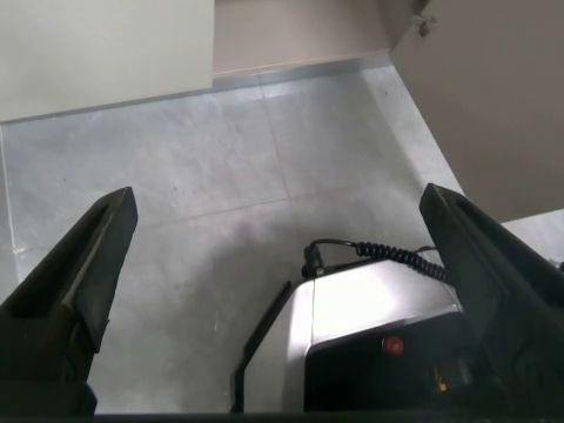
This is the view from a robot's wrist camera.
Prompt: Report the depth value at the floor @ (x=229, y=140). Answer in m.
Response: 0.829 m

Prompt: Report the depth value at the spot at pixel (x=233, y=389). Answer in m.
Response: 0.723 m

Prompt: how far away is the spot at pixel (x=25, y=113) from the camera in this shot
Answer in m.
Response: 0.626 m

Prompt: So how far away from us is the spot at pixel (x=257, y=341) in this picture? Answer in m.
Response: 0.718 m

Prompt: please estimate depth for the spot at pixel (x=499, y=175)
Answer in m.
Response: 0.619 m

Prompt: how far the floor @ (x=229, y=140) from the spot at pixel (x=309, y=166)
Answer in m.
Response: 0.184 m

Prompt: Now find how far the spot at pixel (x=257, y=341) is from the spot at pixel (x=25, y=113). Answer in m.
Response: 0.585 m

